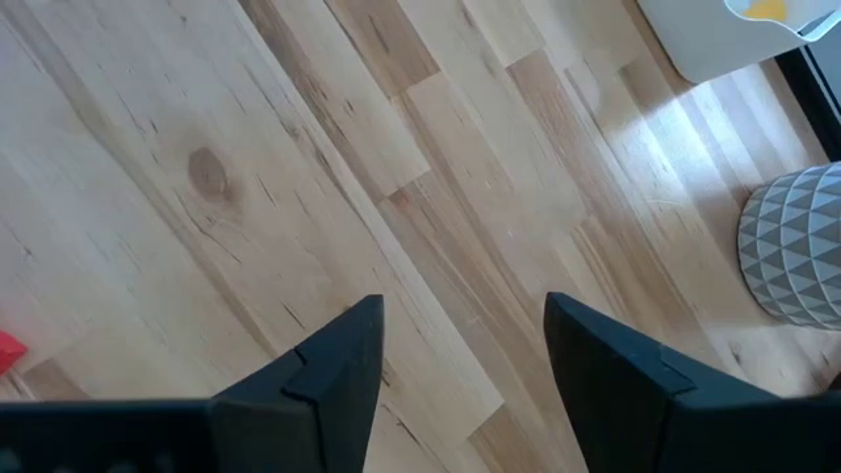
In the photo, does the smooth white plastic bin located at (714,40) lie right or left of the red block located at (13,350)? right
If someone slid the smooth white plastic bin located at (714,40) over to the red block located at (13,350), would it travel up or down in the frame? down
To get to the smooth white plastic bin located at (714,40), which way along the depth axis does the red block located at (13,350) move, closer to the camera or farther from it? farther
